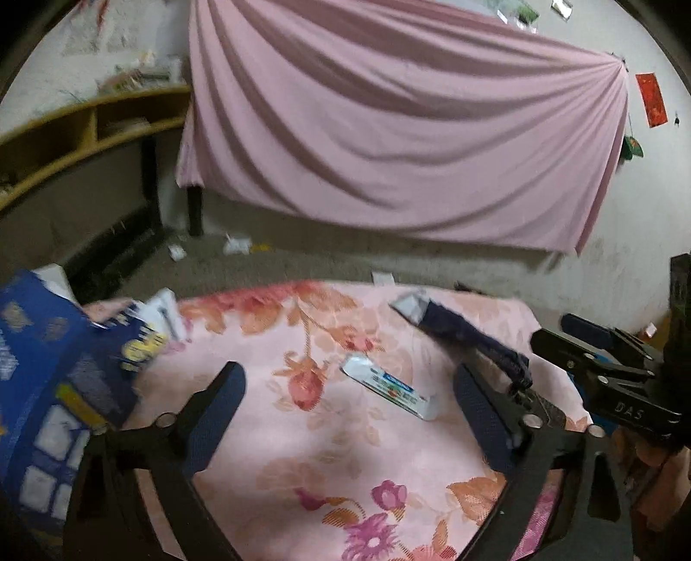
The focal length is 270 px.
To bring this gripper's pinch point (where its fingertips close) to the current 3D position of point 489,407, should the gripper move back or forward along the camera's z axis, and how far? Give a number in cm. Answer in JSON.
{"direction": "back", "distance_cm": 5.5}

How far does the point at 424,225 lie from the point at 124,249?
128.7 centimetres

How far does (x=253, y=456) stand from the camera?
0.115 meters

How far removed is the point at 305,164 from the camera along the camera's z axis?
2.696ft

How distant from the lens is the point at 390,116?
74.1 cm

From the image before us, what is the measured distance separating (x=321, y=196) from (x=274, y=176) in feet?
0.590

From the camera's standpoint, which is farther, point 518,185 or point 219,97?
point 518,185

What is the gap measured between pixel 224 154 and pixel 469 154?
0.871m

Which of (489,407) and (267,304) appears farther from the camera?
(267,304)

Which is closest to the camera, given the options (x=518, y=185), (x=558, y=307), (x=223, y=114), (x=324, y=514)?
(x=324, y=514)

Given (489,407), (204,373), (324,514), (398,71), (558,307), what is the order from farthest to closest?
(558,307) > (398,71) > (204,373) > (324,514) > (489,407)

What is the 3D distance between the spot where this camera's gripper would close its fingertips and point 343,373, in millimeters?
60

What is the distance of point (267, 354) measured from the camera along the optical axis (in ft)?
0.591

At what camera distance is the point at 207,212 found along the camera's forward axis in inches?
41.55

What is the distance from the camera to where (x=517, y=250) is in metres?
1.039

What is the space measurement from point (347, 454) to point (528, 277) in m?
1.359

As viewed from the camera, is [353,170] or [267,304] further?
[353,170]

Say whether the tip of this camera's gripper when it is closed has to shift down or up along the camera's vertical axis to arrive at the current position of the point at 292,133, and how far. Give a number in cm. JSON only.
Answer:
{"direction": "up", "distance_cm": 55.3}

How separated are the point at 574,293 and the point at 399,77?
1.452 meters

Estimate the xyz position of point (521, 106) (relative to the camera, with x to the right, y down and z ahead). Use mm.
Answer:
(638, -674, 630)

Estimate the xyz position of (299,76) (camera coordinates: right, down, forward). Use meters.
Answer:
(-0.156, -0.712, 0.653)

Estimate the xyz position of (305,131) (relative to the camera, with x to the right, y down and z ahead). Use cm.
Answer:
(-13.8, -52.6, 75.1)

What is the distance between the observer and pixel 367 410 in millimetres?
163

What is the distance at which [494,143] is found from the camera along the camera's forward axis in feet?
2.435

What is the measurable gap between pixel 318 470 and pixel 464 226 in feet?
3.270

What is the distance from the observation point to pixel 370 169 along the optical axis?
83.7cm

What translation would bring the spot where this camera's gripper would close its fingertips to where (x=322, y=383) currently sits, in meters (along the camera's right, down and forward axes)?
(-0.016, 0.028, 0.043)
